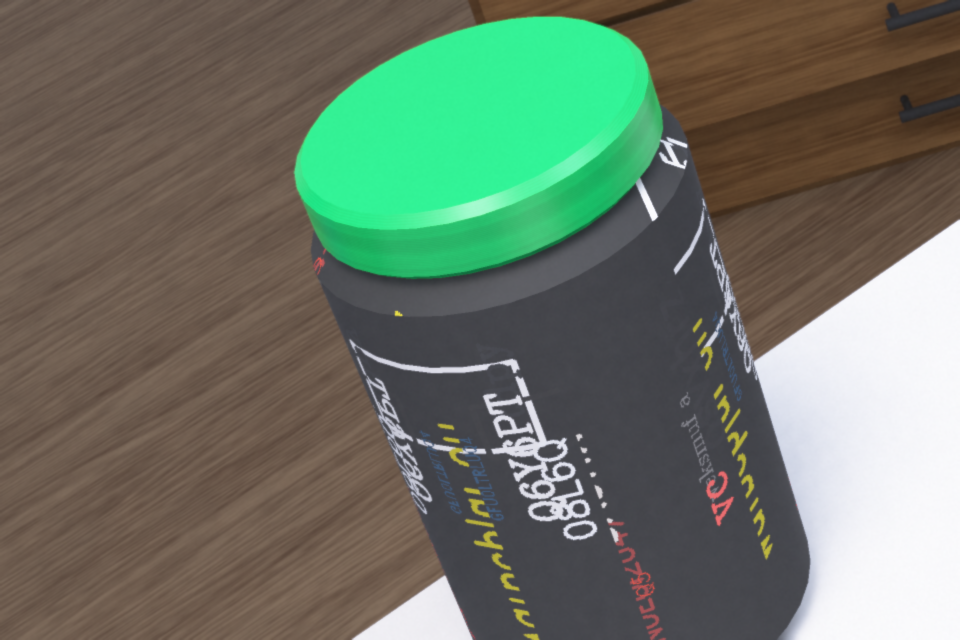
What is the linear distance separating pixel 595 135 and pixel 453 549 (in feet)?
0.33

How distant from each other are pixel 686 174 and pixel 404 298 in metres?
0.06

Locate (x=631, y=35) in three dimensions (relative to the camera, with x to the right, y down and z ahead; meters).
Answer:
(0.129, -0.243, 1.925)

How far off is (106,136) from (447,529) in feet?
7.42

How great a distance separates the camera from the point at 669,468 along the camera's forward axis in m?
0.45

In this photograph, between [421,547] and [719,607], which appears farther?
[421,547]

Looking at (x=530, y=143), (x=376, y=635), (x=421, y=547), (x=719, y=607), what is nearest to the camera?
(x=530, y=143)

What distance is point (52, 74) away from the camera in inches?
112.50

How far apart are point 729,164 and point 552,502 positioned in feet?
5.47

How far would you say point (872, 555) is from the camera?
502mm

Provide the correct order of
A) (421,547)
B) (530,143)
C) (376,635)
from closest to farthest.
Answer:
1. (530,143)
2. (376,635)
3. (421,547)

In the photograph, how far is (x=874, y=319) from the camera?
22.47 inches

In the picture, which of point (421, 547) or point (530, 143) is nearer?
point (530, 143)

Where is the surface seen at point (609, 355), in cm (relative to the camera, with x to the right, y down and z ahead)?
(2.5, 0.7, 42.7)

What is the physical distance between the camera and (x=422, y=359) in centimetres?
42.9

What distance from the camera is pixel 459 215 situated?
41.0 cm

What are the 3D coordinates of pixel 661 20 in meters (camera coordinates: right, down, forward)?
(0.155, -0.255, 1.919)

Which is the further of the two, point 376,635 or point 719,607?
point 376,635

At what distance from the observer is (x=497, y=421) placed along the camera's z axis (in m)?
0.43

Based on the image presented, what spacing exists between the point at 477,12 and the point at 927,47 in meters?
0.39

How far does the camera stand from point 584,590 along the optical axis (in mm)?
457

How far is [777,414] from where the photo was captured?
55.2cm

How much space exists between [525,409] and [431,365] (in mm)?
20
